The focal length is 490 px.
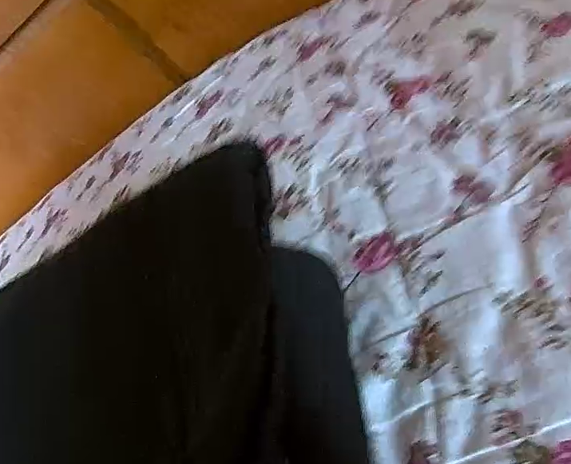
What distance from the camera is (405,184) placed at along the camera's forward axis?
0.748ft

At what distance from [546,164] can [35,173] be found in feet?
1.820

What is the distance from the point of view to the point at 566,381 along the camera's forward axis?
0.134m

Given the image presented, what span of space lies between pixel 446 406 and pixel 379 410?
0.026m

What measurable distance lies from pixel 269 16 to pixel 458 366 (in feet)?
1.357

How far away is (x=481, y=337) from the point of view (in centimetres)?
16.2

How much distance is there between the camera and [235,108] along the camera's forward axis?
0.371m

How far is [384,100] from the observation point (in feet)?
0.912

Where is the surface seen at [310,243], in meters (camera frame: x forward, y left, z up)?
(0.237, -0.012, -0.005)

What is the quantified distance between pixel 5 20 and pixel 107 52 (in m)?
0.118

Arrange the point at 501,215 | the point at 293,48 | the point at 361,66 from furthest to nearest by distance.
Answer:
the point at 293,48 → the point at 361,66 → the point at 501,215

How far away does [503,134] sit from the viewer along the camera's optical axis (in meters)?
0.214

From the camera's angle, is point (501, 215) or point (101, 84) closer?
point (501, 215)

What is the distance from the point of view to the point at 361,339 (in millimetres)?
189

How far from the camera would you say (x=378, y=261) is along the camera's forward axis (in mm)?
209

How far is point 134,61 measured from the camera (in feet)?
1.580

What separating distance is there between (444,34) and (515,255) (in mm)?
179

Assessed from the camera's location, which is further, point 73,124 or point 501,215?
point 73,124

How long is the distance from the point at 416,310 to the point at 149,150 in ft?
0.985

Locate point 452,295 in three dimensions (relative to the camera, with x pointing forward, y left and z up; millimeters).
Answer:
(179, -64, -22)

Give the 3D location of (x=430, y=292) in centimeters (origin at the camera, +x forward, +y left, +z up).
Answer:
(18.5, -5.7, -2.2)

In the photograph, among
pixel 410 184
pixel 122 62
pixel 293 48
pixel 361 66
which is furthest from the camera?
pixel 122 62
